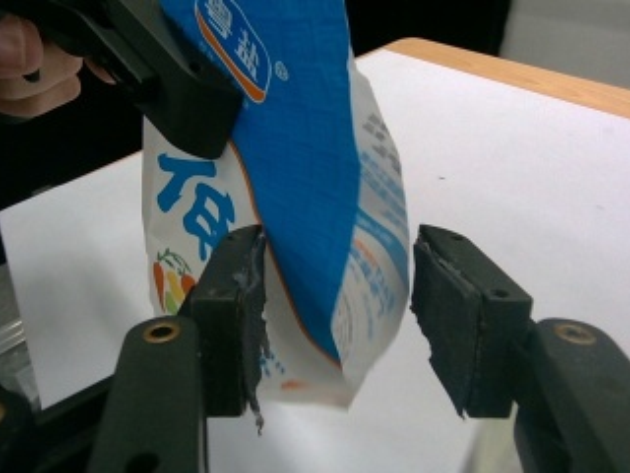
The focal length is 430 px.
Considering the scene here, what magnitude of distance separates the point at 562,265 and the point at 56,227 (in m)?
0.400

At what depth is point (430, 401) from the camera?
0.728ft

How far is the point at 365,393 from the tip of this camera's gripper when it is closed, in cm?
14.2

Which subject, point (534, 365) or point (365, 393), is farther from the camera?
point (365, 393)

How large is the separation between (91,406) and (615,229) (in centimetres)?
33.0

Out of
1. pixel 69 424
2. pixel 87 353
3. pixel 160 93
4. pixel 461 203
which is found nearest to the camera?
pixel 69 424

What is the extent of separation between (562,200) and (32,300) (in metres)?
0.401

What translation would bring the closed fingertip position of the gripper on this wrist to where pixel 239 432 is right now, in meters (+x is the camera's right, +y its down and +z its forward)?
(-0.045, 0.095, 0.108)

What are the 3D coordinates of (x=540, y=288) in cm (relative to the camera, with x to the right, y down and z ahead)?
(13.8, 3.2, 26.4)

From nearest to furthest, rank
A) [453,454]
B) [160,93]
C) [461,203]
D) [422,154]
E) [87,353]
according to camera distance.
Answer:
[160,93]
[453,454]
[87,353]
[461,203]
[422,154]

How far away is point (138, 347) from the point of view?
6.4 centimetres

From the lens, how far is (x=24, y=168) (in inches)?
41.15

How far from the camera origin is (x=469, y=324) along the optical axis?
0.075 m

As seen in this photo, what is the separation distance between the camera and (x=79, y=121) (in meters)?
1.048

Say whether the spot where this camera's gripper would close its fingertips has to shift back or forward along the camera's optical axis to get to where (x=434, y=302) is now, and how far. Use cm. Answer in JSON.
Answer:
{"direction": "back", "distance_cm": 2.3}

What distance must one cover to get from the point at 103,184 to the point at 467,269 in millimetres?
412

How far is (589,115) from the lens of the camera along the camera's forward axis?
0.400 meters

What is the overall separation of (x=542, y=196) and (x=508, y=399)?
28.9 cm

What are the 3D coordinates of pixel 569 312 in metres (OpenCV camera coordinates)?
(0.147, 0.044, 0.250)

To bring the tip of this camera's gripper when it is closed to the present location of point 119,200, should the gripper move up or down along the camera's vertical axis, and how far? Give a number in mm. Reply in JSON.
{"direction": "up", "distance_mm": 40}

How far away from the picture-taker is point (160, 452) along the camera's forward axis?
0.047 m

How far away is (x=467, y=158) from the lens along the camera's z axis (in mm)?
371

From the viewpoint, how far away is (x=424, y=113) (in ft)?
1.436

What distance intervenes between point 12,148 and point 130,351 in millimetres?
1200

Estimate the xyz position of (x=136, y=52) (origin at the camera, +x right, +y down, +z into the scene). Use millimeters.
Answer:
(-46, -48, 109)

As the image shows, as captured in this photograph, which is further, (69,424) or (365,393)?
(365,393)
